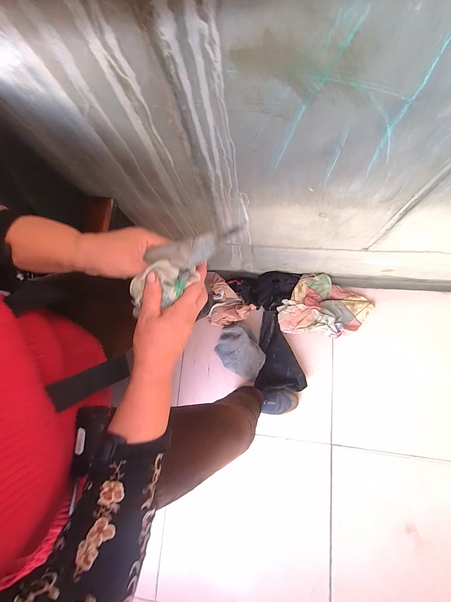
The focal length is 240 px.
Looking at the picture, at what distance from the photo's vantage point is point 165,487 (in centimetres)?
40.3

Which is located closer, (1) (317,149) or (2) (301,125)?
(2) (301,125)

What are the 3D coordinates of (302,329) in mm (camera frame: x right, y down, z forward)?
(313, 118, 995)

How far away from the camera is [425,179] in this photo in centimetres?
43.1

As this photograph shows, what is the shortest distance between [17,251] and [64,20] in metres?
0.25

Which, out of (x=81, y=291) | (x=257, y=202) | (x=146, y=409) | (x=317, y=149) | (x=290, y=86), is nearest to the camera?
(x=146, y=409)

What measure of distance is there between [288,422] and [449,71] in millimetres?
1037

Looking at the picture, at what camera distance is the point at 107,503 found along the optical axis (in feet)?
0.75

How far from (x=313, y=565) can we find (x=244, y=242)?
126.7 cm

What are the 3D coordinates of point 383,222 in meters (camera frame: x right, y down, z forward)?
(0.380, -0.188, 0.587)

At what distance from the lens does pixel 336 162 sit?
417 millimetres

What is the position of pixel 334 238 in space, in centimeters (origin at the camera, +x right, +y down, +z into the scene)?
(30.6, -17.5, 68.7)

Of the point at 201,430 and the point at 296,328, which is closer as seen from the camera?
the point at 201,430

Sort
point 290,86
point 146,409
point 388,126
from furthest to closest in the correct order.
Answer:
point 388,126, point 290,86, point 146,409

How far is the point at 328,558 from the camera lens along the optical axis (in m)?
0.95

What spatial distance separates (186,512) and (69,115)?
1.45m

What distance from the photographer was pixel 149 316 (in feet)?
0.94

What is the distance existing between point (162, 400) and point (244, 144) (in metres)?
0.40

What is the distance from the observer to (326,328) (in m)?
1.00

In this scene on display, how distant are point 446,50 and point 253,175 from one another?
10.89 inches

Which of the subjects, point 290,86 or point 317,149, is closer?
point 290,86

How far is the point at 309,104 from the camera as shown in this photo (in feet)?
1.05

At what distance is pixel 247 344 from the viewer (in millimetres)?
992
